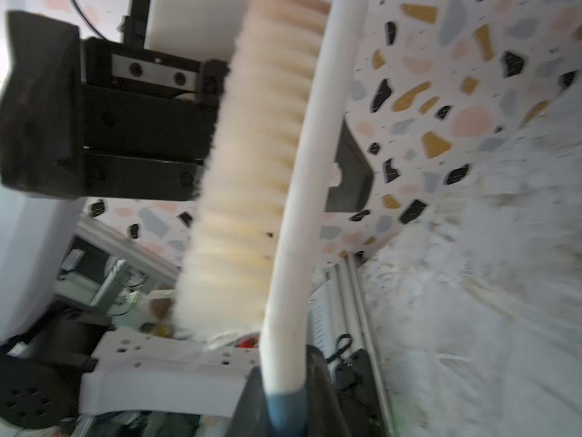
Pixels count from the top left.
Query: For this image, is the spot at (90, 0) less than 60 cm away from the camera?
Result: Yes.
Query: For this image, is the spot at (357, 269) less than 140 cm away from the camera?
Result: Yes.
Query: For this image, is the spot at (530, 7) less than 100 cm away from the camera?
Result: Yes.
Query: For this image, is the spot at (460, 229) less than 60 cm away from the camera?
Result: Yes.
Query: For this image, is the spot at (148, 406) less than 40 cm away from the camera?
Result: Yes.
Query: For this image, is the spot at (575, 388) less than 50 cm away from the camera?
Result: Yes.
